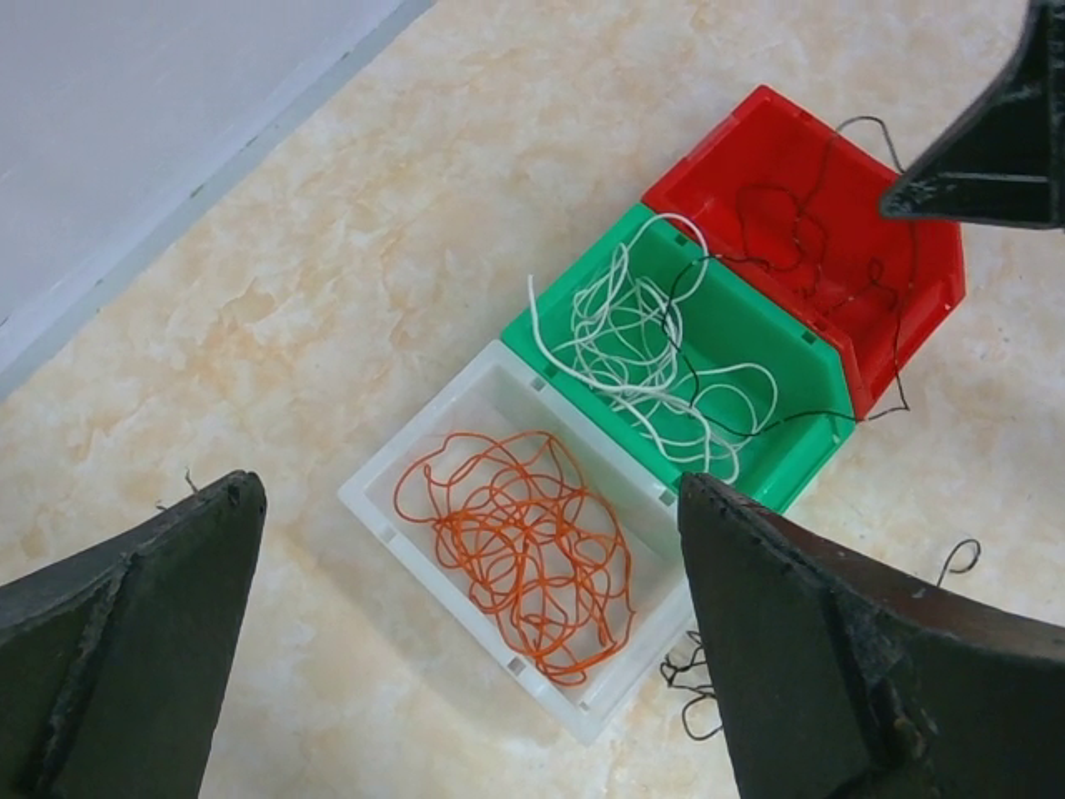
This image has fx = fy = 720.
(1) To bring the green plastic bin at column 743, row 328 to the white translucent bin at column 498, row 400, should the robot move it toward the left or the right side of the image?
Solution: left
(2) Is the white translucent bin at column 498, row 400 small enough across to fit between gripper fingers set to 300 mm?
Solution: yes
